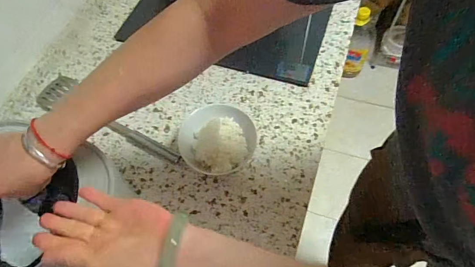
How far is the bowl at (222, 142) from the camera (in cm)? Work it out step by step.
Edge pixels: (176, 142), (257, 142)
True size ≈ 14.2 cm
Size in pixels = 257 - 176 = 81 px
Focal length ≈ 350 px
Distance = focal length * true size / size in pixels = 350 * 14.2 / 81 = 61.4 cm
